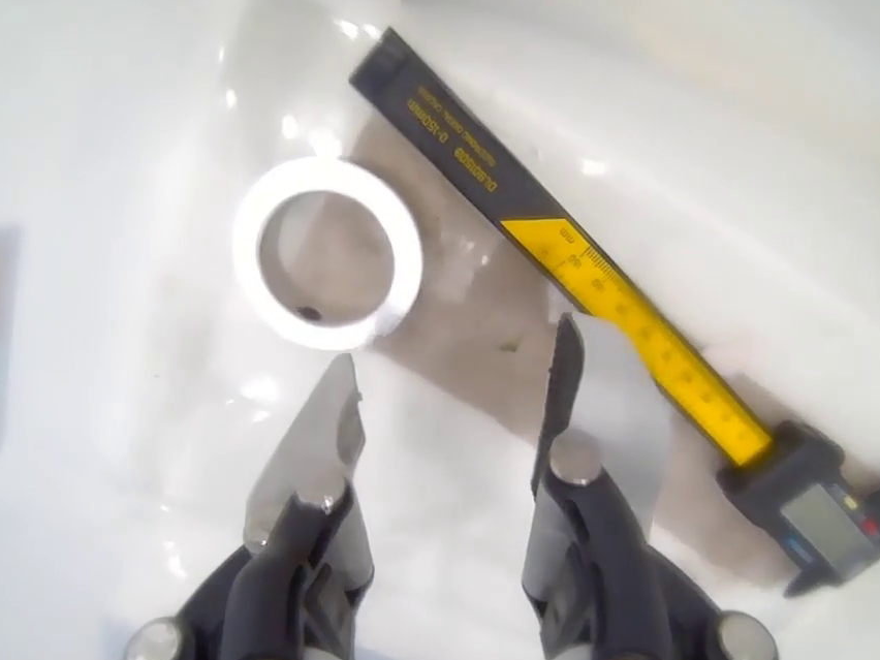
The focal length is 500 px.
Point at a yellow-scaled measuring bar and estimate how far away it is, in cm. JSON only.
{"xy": [407, 92], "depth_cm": 12.0}
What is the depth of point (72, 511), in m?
0.183
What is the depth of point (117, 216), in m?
0.140
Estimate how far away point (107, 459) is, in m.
0.173
